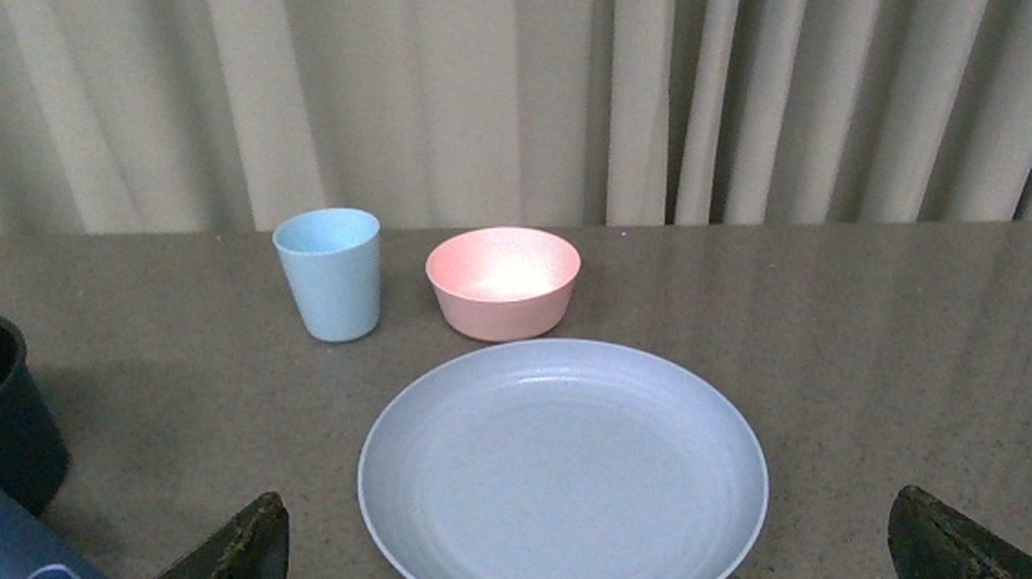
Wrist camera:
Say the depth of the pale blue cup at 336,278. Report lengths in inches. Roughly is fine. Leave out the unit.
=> 20
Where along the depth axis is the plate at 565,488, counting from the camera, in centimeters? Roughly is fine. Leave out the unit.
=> 41
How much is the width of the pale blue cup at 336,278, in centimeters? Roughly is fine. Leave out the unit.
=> 7
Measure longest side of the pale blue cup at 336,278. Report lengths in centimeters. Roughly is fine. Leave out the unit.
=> 10
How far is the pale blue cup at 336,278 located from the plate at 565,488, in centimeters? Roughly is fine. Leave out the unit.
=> 23
